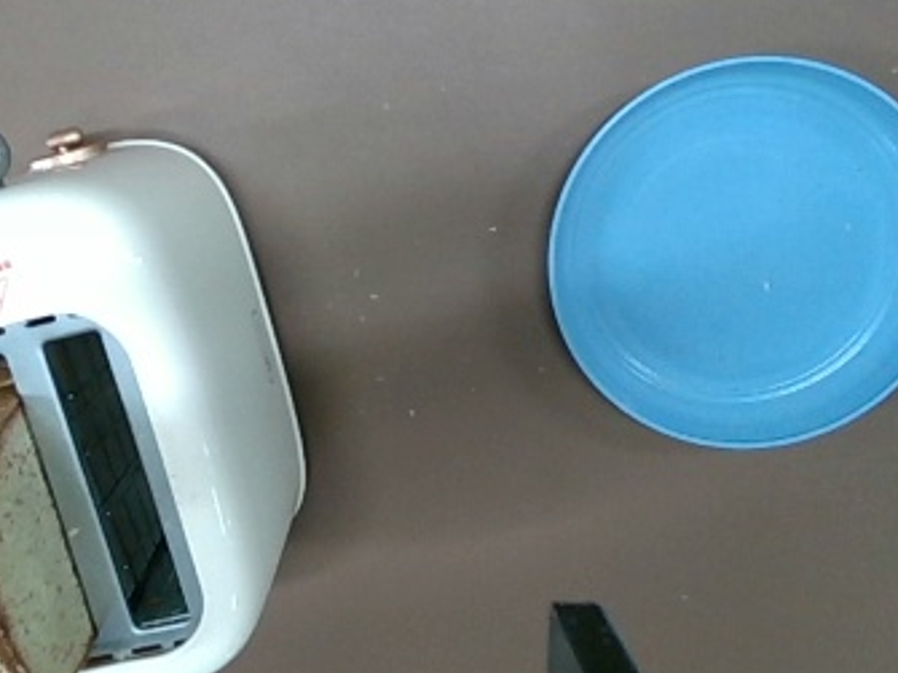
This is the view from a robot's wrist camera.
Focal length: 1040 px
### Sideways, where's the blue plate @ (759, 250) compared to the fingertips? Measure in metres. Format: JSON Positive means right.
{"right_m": 0.239}

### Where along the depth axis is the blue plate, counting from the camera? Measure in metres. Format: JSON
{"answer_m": 0.530}

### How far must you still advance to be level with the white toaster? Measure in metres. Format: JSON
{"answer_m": 0.252}

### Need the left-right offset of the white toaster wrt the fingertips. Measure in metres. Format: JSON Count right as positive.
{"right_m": -0.041}

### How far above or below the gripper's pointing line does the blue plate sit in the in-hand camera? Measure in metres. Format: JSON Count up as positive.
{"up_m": 0.020}

